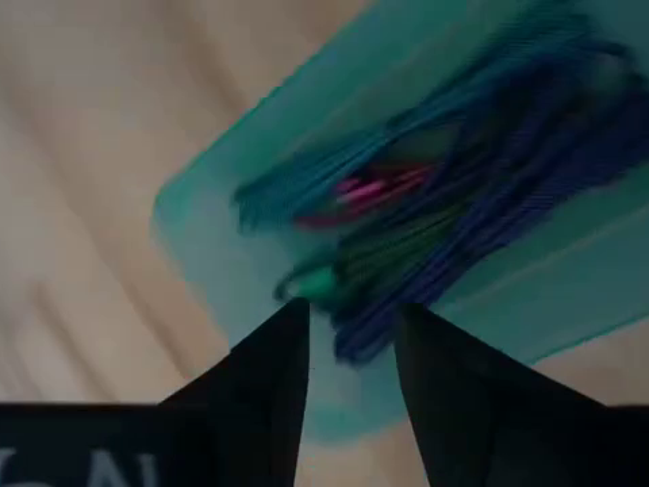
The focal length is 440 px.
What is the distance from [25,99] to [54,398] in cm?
21.4

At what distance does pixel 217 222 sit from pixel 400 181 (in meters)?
0.11

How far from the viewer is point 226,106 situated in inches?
9.06

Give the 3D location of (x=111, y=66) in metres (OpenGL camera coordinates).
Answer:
(-0.119, 0.098, -0.241)

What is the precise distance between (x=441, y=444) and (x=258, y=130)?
185 mm

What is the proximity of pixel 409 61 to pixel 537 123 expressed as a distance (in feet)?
0.21

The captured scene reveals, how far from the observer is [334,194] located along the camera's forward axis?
222 mm

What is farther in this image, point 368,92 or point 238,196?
point 238,196

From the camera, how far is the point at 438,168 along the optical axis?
0.668 ft

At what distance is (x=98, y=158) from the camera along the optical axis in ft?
0.85

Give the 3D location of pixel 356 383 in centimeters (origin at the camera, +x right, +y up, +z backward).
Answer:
(1.8, -8.0, -24.9)

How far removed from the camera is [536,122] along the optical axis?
19.0 centimetres

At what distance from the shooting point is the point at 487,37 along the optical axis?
189 millimetres

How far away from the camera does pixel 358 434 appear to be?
0.846 feet

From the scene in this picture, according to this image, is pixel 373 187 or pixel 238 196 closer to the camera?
pixel 373 187

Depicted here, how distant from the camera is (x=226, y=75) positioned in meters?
0.23

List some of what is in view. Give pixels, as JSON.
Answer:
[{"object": "USB-C cables", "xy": [464, 176]}]

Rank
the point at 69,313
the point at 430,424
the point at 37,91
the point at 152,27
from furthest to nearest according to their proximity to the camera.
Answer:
the point at 69,313
the point at 37,91
the point at 152,27
the point at 430,424
